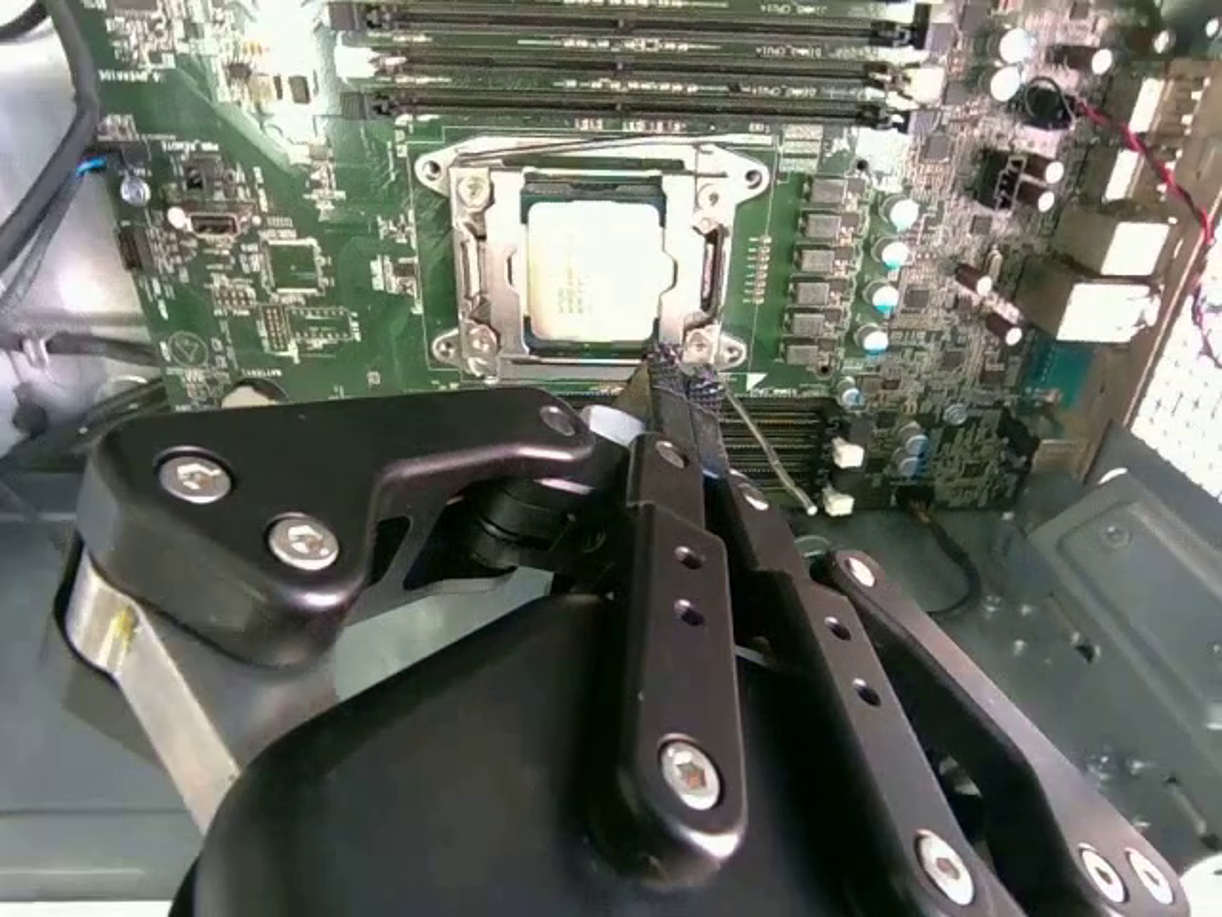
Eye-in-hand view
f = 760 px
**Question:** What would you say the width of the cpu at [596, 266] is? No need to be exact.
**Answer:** 4 centimeters

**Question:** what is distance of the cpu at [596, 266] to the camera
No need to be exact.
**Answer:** 23 centimeters

